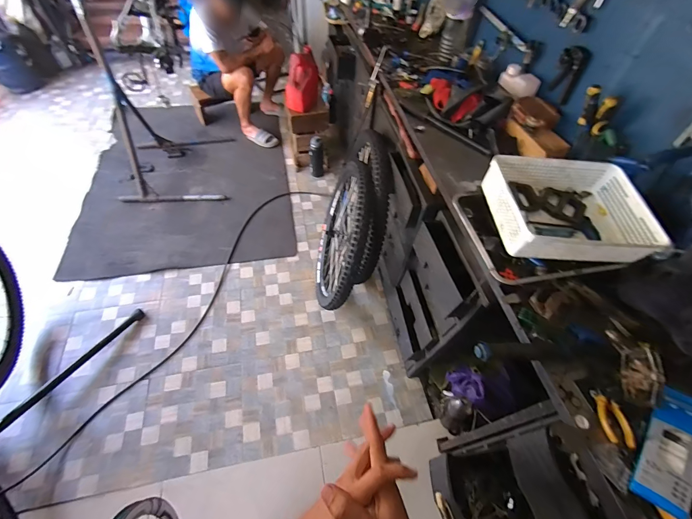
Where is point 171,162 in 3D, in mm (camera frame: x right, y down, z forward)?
(-1193, -663, 2183)

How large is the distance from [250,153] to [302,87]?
68.7 cm

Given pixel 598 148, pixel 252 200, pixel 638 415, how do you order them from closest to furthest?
pixel 638 415
pixel 598 148
pixel 252 200

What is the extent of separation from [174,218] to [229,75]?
38.48 inches

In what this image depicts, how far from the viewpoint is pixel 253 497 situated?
3.998 ft

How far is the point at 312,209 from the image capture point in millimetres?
2052

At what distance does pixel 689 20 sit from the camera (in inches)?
27.29

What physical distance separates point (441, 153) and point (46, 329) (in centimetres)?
192.3

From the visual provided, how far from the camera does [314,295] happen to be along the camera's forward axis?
1.688 metres

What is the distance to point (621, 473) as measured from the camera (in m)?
0.572

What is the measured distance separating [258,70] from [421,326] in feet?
7.294

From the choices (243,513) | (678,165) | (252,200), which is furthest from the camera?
(252,200)

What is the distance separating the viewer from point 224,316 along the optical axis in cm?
161.8

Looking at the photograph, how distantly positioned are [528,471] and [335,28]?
230.5 centimetres

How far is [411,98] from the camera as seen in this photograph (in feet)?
4.079

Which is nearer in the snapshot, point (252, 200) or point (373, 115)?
point (373, 115)

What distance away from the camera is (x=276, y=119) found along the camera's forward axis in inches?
100.59

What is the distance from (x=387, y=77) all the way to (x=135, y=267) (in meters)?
1.584

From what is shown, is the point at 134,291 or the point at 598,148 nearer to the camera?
the point at 598,148

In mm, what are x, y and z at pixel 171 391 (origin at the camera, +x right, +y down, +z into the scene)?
(-761, 571, 1402)

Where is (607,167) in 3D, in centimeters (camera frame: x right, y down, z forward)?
(63.7, -22.5, 79.3)

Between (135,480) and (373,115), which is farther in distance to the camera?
(373,115)

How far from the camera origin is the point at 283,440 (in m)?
1.321
